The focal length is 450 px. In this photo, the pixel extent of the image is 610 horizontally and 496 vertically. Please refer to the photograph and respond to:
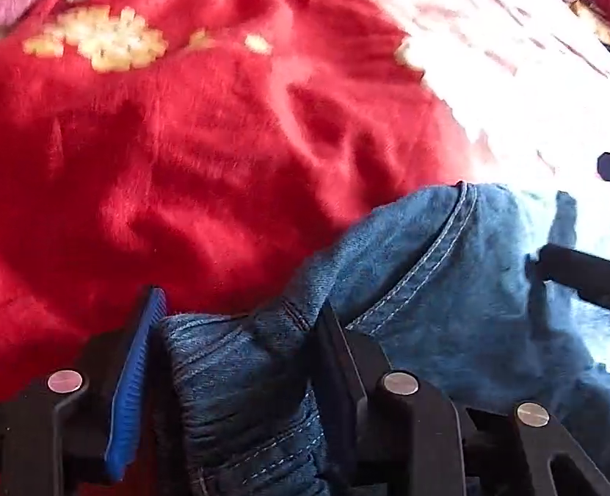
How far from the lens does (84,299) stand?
131 millimetres

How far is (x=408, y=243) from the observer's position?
0.497 ft

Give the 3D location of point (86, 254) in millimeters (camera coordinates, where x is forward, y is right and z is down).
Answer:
(135, -70, 3)

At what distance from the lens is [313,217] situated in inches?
6.71

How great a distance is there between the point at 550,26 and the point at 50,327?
2.484 feet

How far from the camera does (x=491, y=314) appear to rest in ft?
0.48

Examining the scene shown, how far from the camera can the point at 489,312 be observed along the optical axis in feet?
0.48

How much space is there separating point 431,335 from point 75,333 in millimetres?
110

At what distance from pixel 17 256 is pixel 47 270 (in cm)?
1.2

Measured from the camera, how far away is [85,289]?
0.13 meters

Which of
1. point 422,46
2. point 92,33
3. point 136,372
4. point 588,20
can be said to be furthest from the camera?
point 588,20

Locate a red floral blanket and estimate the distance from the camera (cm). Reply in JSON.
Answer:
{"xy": [202, 132], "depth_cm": 15.1}

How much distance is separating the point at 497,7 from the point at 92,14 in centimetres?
52.5

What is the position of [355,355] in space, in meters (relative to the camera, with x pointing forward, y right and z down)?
(0.094, 0.011, 0.023)

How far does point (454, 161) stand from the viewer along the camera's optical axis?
206mm

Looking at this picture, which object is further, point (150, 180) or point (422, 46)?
point (422, 46)

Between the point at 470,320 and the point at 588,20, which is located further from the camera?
the point at 588,20

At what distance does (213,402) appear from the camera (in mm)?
102
